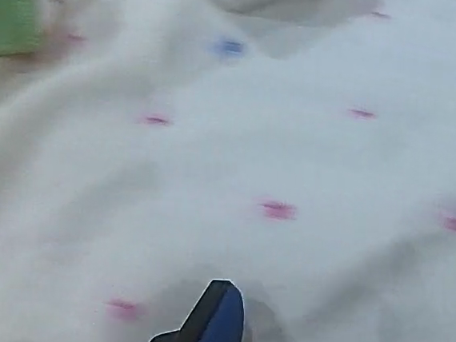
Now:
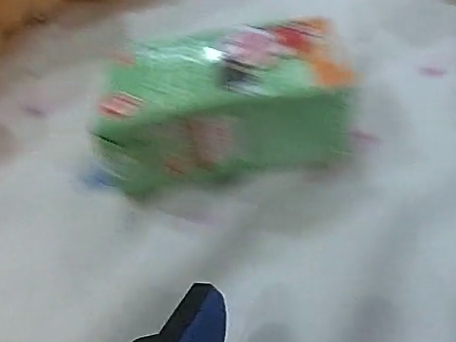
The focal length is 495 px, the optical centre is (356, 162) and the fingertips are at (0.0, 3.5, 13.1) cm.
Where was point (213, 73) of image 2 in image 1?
out of view
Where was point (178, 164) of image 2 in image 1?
out of view
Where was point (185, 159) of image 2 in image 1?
out of view
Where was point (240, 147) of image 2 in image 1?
out of view
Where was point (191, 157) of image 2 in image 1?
out of view
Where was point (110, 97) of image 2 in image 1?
out of view
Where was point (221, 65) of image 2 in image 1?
out of view
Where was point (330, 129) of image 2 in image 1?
[21, 22]
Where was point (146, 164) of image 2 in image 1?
out of view
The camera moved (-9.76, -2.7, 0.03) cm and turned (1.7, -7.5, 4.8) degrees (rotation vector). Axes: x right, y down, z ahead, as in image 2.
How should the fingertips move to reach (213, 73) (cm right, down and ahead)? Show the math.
Same point in image 1: out of view, so can't triangulate
Depth by eye ≈ 15.5 cm
Right of the camera ≈ -4.7 cm
Down from the camera ≈ -2.9 cm
From the fingertips = (right, down, depth) - fingertips = (-4.7, -2.9, 15.5) - (0.0, 3.5, 13.1) = (-4.7, -6.4, 2.4) cm
Between the fingers? no
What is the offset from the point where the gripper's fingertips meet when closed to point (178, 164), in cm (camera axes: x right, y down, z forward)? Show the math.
Same point in image 1: out of view, so can't triangulate
Depth by eye ≈ 14.9 cm
Right of the camera ≈ -5.6 cm
Down from the camera ≈ 0.0 cm
From the fingertips = (right, down, depth) - fingertips = (-5.6, 0.0, 14.9) - (0.0, 3.5, 13.1) = (-5.6, -3.5, 1.8) cm
Between the fingers? no
